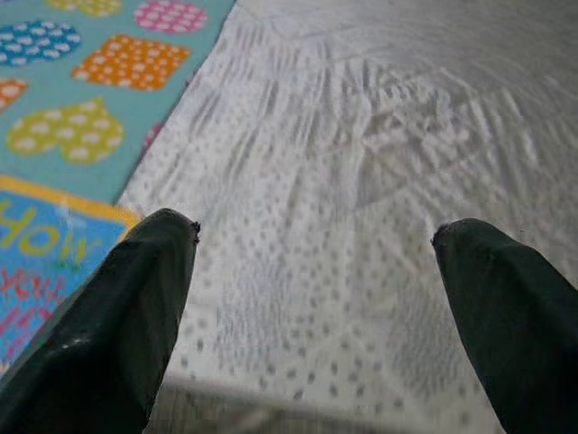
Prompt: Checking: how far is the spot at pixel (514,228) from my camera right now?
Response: 428 mm

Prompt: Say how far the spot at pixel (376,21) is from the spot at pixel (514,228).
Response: 546 mm

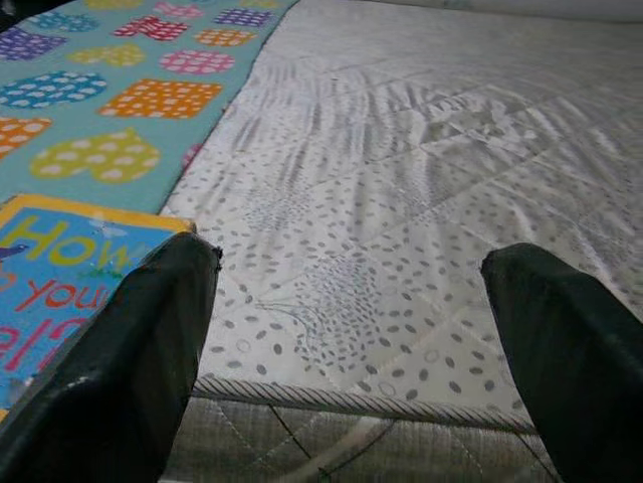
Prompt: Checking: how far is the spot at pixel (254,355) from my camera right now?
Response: 260 mm

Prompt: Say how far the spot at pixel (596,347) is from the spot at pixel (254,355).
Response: 223 mm

